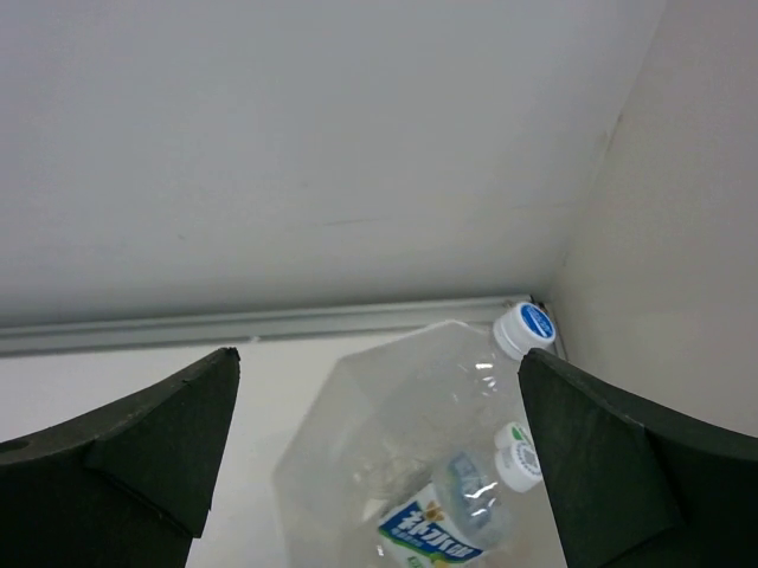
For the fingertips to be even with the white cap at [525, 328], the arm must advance 77 mm.
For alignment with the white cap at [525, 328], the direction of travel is right.
